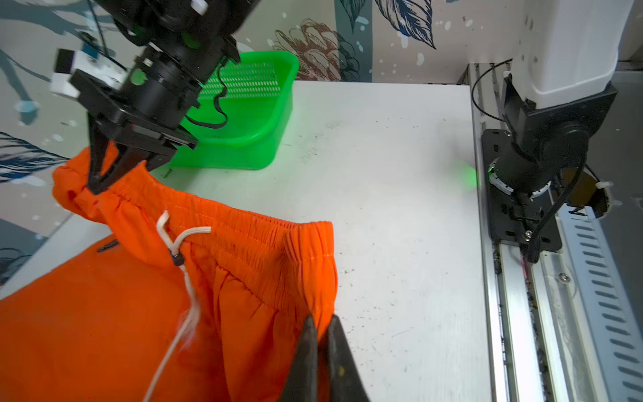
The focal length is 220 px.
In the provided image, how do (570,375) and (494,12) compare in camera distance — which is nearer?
(570,375)

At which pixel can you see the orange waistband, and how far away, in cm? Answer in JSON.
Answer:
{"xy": [243, 240], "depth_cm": 18.6}

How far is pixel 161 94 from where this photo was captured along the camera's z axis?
0.721ft

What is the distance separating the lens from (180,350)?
259 mm

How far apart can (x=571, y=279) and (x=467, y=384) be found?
167 millimetres

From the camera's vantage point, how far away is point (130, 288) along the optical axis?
312mm

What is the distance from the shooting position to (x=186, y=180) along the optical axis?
0.45m

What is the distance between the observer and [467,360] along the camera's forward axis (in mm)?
234

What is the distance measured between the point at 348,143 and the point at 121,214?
35.1 cm

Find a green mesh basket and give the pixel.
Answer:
(264,146)

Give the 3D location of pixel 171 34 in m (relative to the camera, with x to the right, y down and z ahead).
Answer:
(-0.139, -0.141, 0.211)

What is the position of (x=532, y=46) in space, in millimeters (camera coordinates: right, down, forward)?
(186, -123, 198)

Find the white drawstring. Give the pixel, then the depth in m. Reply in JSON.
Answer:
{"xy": [175, 249], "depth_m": 0.251}

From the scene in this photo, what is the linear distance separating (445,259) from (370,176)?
161mm

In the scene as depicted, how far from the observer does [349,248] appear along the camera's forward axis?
31.9cm

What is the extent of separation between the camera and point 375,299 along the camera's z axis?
0.913 ft

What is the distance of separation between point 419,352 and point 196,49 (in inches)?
14.52

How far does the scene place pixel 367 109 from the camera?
48.2cm

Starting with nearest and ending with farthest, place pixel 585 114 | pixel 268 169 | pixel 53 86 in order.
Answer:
pixel 585 114, pixel 53 86, pixel 268 169

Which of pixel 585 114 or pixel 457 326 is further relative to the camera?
pixel 457 326
